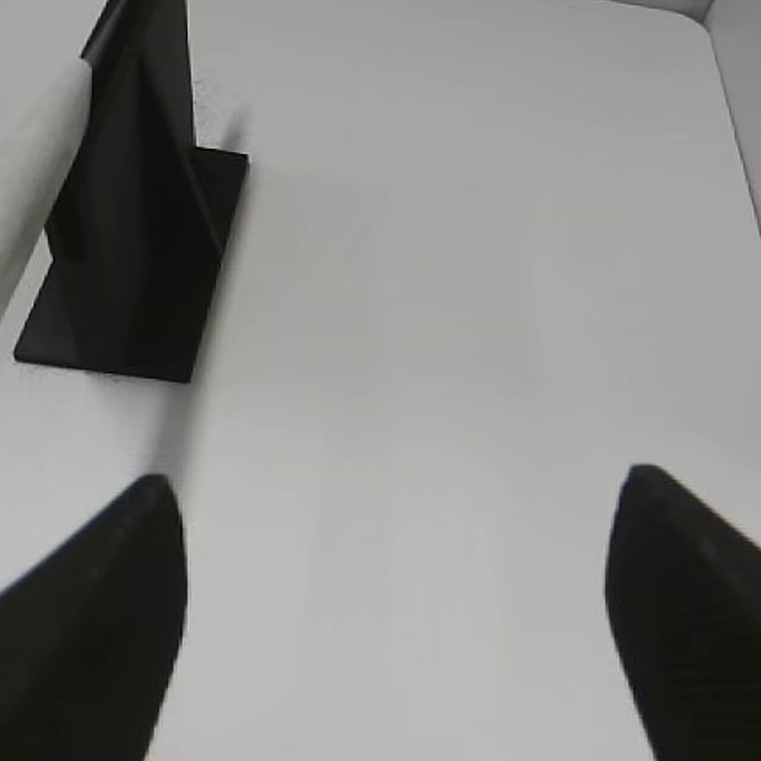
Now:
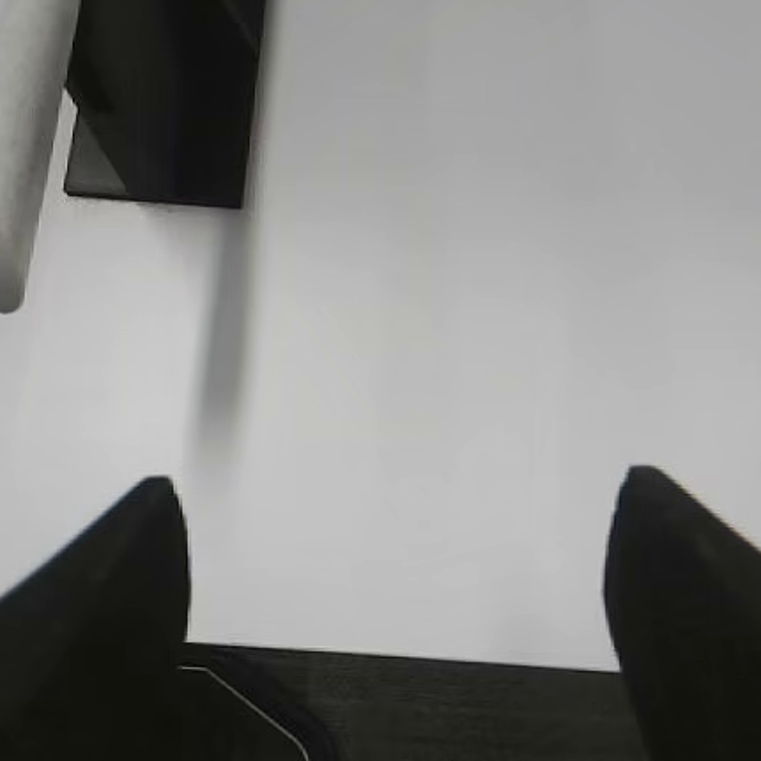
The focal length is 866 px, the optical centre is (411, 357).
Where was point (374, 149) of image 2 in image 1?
[323, 341]
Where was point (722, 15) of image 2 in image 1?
[632, 261]
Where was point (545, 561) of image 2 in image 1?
[488, 759]
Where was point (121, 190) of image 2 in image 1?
[71, 357]
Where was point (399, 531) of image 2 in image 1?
[326, 719]
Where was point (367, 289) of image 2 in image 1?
[308, 464]
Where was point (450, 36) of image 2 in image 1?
[397, 257]
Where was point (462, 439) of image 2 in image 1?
[399, 619]
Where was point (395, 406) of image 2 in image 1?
[330, 580]
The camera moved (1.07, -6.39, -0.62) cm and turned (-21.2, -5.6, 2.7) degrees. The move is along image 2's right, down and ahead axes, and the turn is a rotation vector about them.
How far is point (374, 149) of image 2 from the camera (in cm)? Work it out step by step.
Match in image 1: (323, 341)
Lens distortion: small
Corrected for the turn = (323, 341) rotated by (21.2, 5.6, -2.7) degrees = (397, 6)
Parallax in y = 6 - 149 = -143 px
Pixels from centre = 6 - 357 = -351 px
Depth = (focal length * move down - pixels from centre * move ahead) / parallax = (866 * (-6.39) - (-351) * (-0.62)) / (-143) = (-5533.74 - 217.62) / (-143) = -5751.36 / (-143) = 40.2 cm
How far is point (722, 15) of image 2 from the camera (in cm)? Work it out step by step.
Match in image 1: (632, 261)
Lens distortion: small
Corrected for the turn = (632, 261) rotated by (21.2, 5.6, -2.7) degrees = (746, -119)
Parallax in y = -119 - 15 = -134 px
Pixels from centre = -119 - 357 = -476 px
Depth = (focal length * move down - pixels from centre * move ahead) / parallax = (866 * (-6.39) - (-476) * (-0.62)) / (-134) = (-5533.74 - 295.12) / (-134) = -5828.86 / (-134) = 43.5 cm
